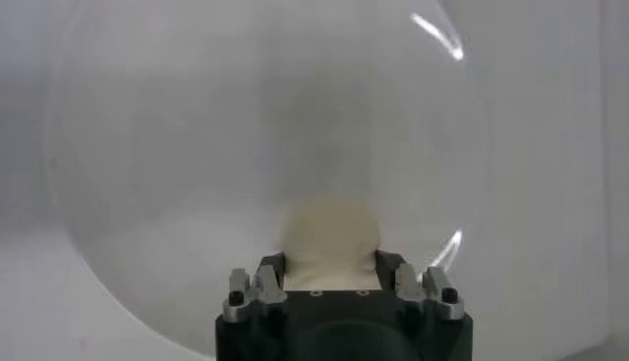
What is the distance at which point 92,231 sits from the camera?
21.7cm

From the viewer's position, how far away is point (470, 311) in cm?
31.0

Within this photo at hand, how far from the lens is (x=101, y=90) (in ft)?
0.673

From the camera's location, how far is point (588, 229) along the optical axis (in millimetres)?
345

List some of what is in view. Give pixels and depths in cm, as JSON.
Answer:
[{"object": "plate", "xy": [198, 148], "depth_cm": 22.8}]

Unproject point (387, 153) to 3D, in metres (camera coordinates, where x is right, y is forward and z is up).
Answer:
(0.059, 0.272, 0.028)

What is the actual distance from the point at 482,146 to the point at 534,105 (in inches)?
3.16

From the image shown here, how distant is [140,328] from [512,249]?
1.107 feet

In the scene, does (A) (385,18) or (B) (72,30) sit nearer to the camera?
(B) (72,30)

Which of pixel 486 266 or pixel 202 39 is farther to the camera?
pixel 486 266

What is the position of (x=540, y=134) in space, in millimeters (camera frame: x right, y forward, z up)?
(224, 322, 52)

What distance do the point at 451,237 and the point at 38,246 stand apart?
31.9 centimetres

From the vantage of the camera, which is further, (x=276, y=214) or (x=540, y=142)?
(x=540, y=142)

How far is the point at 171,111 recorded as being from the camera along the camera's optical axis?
0.223 meters

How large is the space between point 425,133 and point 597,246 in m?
0.252

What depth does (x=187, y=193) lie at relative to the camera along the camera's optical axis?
0.231 meters

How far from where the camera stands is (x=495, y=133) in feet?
1.005

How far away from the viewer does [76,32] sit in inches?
8.30
